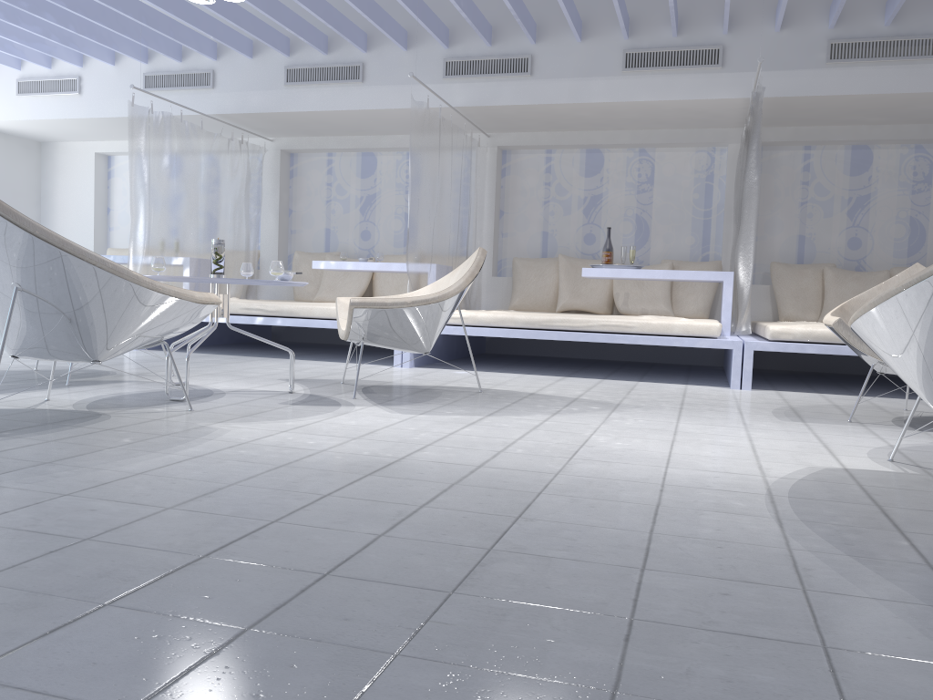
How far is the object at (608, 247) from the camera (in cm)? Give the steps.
Opposite edges: (608, 227), (607, 264)
Real span ≈ 28.3 cm
Span in the image = sqrt((608 - 607)^2 + (264 - 227)^2) = 37 px
Focal length ≈ 810 px
Depth = focal length * real span / span in the image = 810 * 28.3 / 37 = 619.5 cm
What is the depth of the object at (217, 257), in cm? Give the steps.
Opposite edges: (218, 238), (217, 277)
Real span ≈ 18.2 cm
Span in the image = sqrt((218 - 217)^2 + (277 - 238)^2) = 39 px
Depth = focal length * real span / span in the image = 810 * 18.2 / 39 = 378.0 cm
